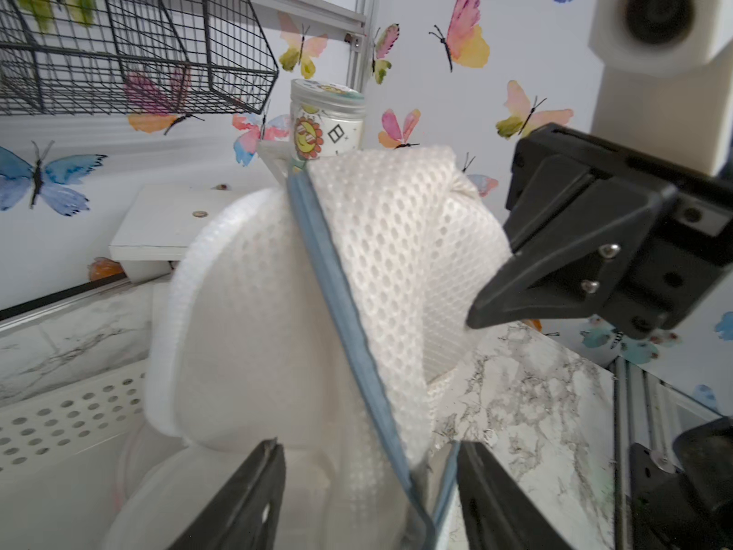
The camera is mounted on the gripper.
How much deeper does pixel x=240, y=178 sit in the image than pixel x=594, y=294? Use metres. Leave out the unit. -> 0.493
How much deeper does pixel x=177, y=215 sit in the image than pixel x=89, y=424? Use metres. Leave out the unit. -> 0.077
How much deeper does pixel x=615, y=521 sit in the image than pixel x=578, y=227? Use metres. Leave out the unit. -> 0.254
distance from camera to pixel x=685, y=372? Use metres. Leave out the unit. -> 0.568
